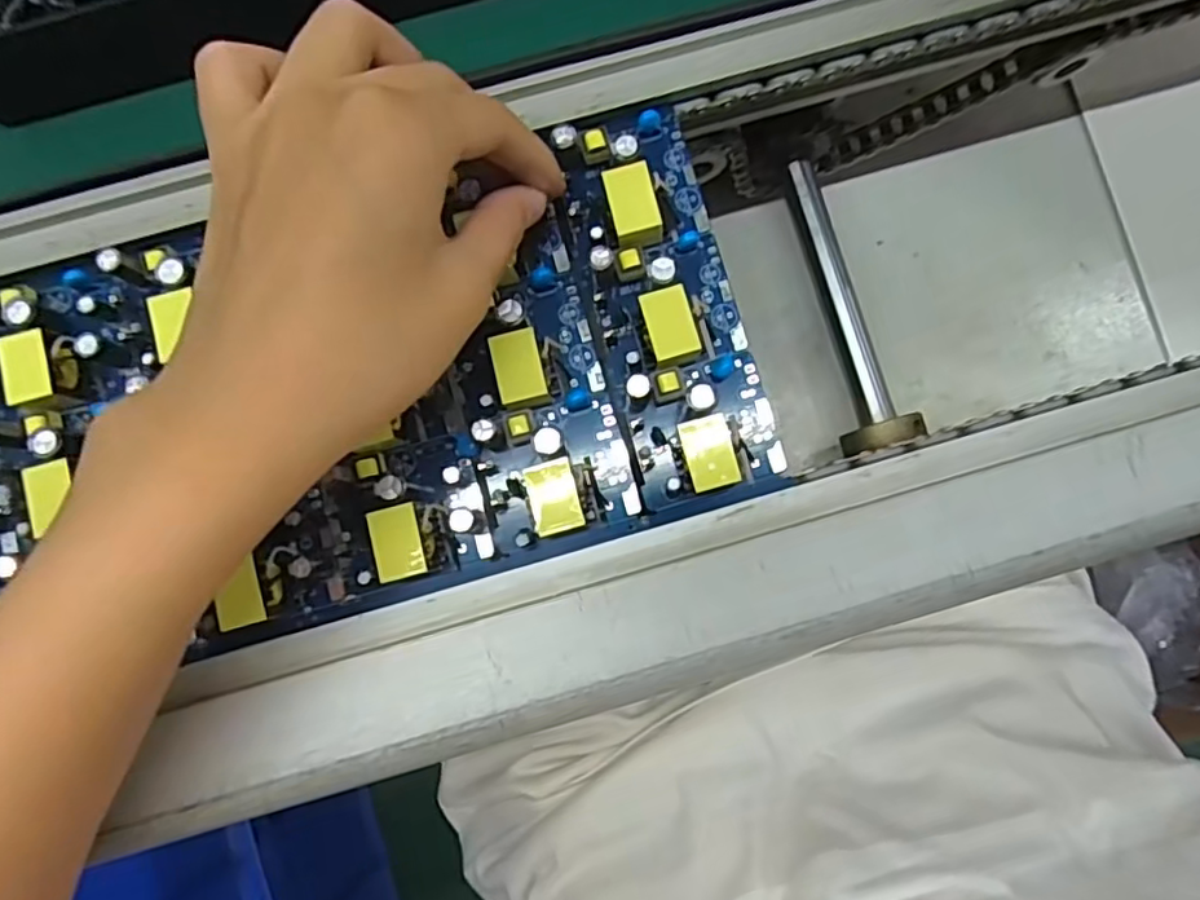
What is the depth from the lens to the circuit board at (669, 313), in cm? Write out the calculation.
Edge pixels: (568, 126), (691, 505)
True size across the line of sight ≈ 12.8 cm
Size in the image = √((691 − 568)² + (505 − 126)²) = 398 px
Focal length ≈ 750 px
Depth = focal length × true size ÷ size in the image = 750 × 12.8 ÷ 398 = 24.1 cm
